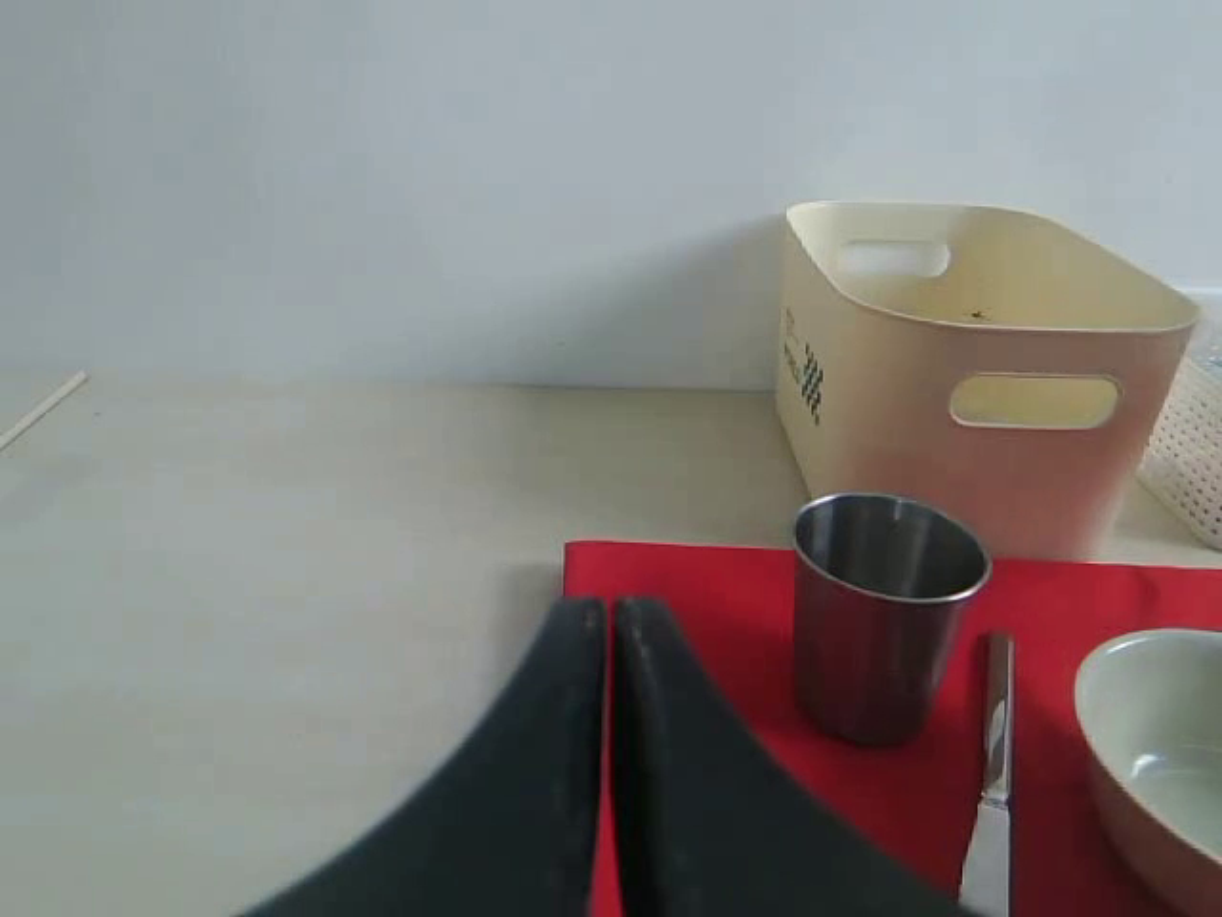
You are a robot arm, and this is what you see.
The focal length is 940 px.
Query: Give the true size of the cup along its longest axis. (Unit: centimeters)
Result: 10.3
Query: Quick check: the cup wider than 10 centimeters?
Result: Nope
